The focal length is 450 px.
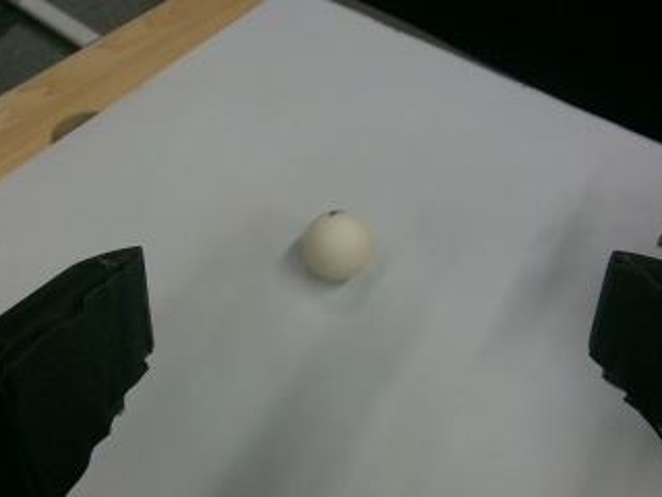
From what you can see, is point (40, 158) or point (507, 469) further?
point (40, 158)

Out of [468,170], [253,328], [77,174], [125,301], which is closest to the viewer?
[125,301]

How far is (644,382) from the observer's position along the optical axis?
76 mm

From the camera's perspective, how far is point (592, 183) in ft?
1.095

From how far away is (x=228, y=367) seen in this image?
0.238 meters

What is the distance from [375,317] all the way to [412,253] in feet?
0.172

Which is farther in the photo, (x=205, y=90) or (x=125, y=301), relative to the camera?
(x=205, y=90)

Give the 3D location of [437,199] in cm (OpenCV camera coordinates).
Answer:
(7.4, -3.4, 31.4)

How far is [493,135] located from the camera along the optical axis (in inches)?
13.92

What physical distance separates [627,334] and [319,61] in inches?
14.16

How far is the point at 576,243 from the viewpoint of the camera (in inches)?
11.90

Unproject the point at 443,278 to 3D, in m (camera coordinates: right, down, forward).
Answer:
(0.070, 0.019, 0.280)

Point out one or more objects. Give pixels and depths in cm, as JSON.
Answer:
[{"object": "smooth round ball", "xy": [336, 245], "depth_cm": 24.5}]

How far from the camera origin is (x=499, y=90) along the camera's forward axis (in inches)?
15.14

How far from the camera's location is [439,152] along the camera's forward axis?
1.112ft

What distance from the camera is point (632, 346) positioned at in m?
0.077

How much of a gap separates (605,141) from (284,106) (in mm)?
258

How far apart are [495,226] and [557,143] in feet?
0.352
